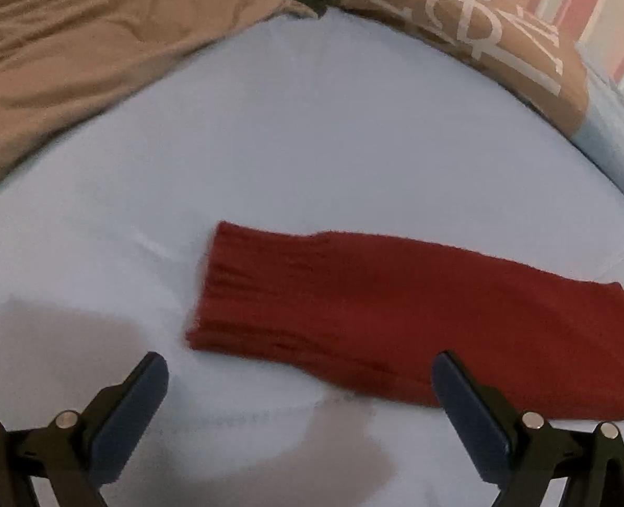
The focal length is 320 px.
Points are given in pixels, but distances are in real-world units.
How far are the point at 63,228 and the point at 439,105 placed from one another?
386 millimetres

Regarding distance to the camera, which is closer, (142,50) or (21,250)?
(21,250)

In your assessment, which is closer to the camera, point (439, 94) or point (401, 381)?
point (401, 381)

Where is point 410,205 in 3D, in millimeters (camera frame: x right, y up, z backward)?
(69, 34, -216)

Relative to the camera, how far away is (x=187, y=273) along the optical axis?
14.8 centimetres

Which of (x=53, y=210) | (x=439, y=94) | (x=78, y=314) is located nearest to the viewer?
(x=78, y=314)

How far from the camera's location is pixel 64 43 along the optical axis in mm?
185

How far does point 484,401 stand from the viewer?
7.4cm

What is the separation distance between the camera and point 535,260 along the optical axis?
0.22 metres

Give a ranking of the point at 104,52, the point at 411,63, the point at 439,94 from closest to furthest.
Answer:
the point at 104,52 → the point at 439,94 → the point at 411,63

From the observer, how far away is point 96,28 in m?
0.21

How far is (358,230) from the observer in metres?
0.19

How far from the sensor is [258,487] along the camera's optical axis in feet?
0.33

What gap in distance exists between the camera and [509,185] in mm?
275

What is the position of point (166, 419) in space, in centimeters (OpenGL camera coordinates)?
(-5.8, -6.7, -10.8)

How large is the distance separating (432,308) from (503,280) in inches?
2.89

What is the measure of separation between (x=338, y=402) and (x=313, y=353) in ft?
0.08

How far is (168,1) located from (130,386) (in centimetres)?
42.6

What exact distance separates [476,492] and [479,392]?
0.306 ft

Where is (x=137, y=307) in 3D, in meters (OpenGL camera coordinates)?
(-0.080, -0.025, -0.131)

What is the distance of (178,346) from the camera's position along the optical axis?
0.13 metres

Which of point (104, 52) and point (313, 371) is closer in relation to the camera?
point (313, 371)

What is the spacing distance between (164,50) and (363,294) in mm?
287
